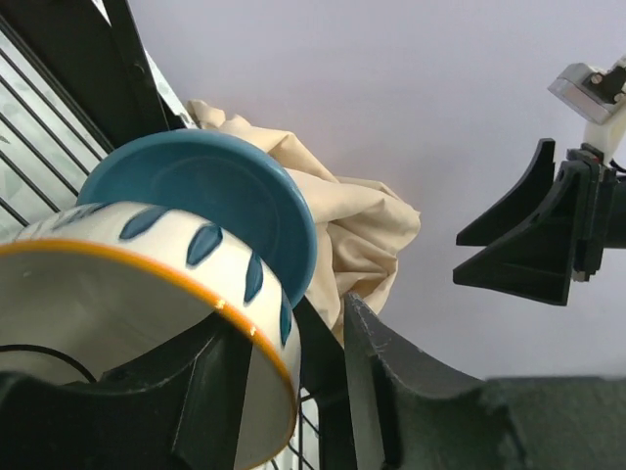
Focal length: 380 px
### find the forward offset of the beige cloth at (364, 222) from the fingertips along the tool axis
220 millimeters.

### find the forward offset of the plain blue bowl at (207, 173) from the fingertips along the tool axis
64 millimeters.

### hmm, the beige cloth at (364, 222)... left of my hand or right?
Right.

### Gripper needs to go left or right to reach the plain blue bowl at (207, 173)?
Left.

